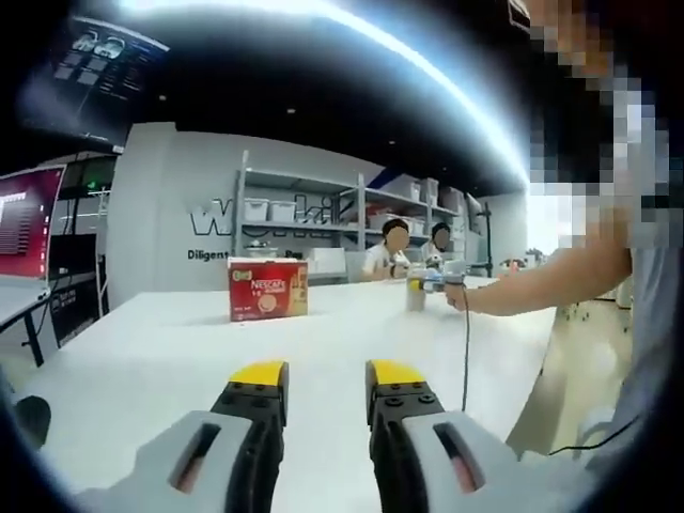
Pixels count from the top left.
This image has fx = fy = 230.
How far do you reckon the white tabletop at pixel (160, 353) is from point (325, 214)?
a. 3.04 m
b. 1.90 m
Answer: a.
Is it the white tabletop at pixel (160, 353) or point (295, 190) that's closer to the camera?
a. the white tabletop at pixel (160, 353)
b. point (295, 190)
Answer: a.
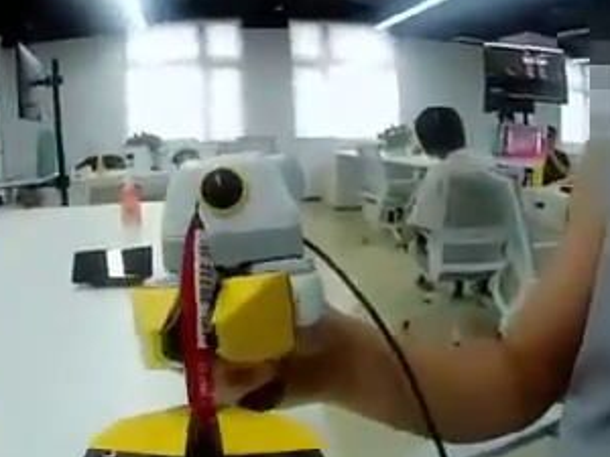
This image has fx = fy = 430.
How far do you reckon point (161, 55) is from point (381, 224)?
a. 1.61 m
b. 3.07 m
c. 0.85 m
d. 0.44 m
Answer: b.
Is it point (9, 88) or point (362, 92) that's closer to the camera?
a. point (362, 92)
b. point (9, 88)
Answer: b.
